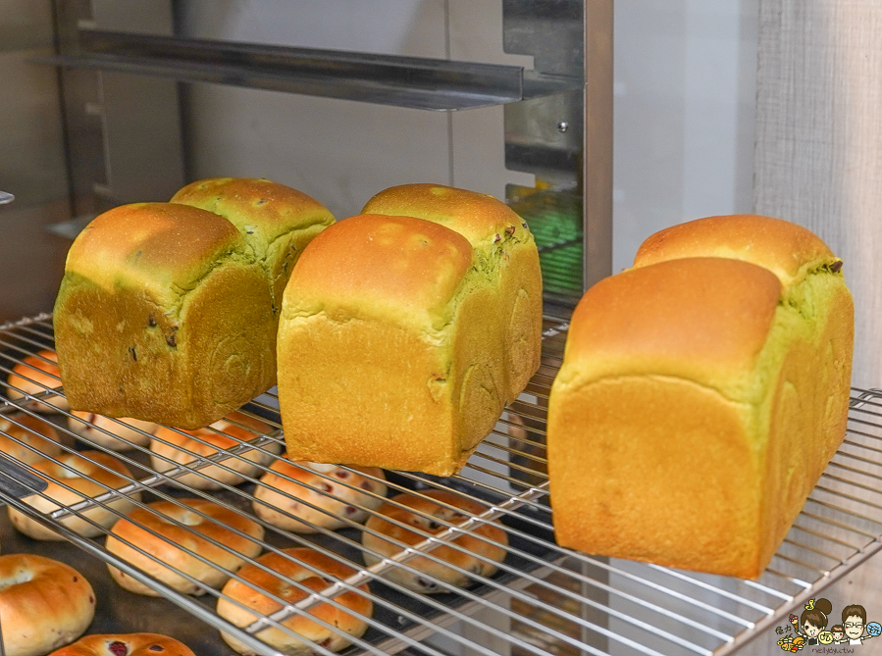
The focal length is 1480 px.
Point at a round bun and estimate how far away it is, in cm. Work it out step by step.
Pixel: (184, 538)
Opposite edges: (108, 550), (261, 538)
Size in pixels = sqrt((261 - 108)^2 + (550 - 538)^2) = 153 px
Physical size: about 9.8 cm
Distance = focal length * physical size / size in pixels = 1480 * 9.8 / 153 = 94.8 cm
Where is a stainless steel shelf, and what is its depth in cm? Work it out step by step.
Pixel: (314, 73)
Opposite edges: (39, 57), (577, 88)
Size in pixels = sqrt((577 - 39)^2 + (88 - 57)^2) = 539 px
Physical size: about 36.0 cm
Distance = focal length * physical size / size in pixels = 1480 * 36.0 / 539 = 98.8 cm
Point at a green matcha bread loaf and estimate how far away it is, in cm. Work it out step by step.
Pixel: (700, 395)
Opposite edges: (621, 557), (786, 222)
Size in pixels = sqrt((786 - 621)^2 + (557 - 222)^2) = 373 px
Physical size: about 18.3 cm
Distance = focal length * physical size / size in pixels = 1480 * 18.3 / 373 = 72.6 cm
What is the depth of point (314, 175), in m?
1.11
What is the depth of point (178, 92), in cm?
115.9
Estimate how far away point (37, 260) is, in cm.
110.6
